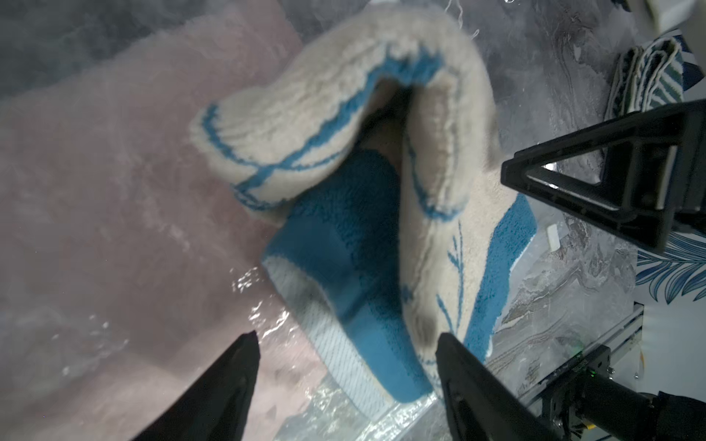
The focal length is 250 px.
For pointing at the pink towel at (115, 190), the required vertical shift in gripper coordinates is up.
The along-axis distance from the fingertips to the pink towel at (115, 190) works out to 4.4 centimetres.
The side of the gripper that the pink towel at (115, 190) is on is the left.
